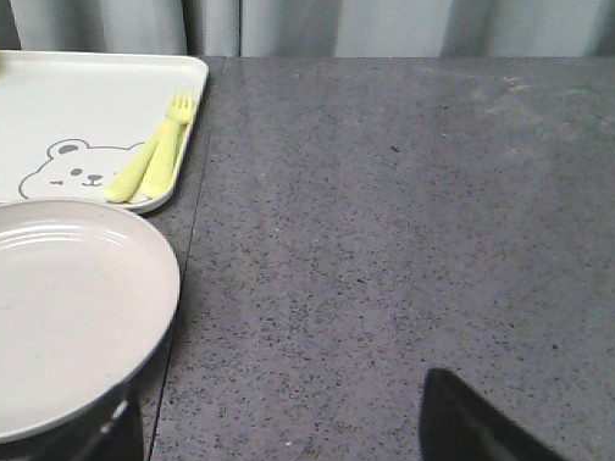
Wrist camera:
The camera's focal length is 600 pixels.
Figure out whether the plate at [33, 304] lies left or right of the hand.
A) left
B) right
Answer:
A
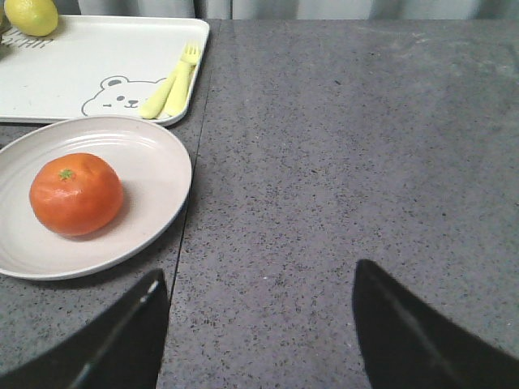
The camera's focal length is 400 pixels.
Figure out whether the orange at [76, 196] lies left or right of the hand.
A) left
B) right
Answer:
A
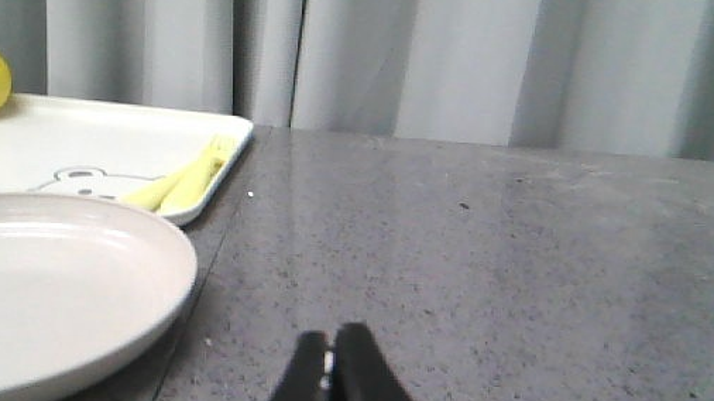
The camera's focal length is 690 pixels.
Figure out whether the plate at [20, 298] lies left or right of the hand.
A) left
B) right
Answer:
A
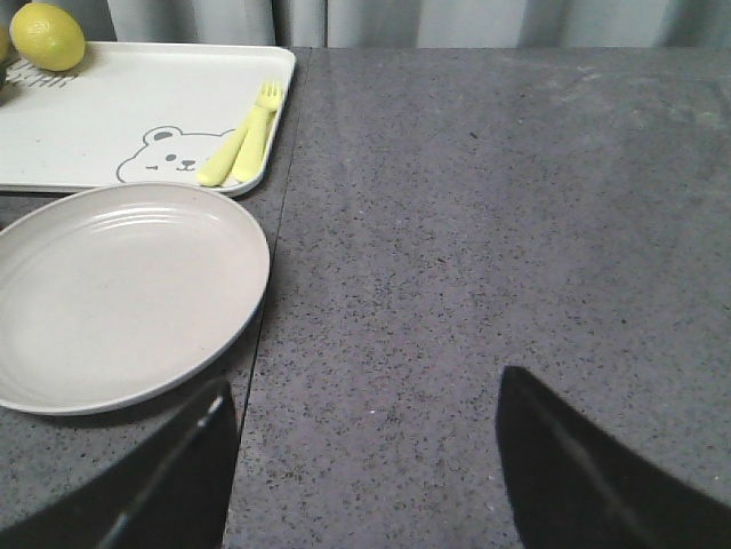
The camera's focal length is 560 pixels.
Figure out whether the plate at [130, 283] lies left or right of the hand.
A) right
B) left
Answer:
B
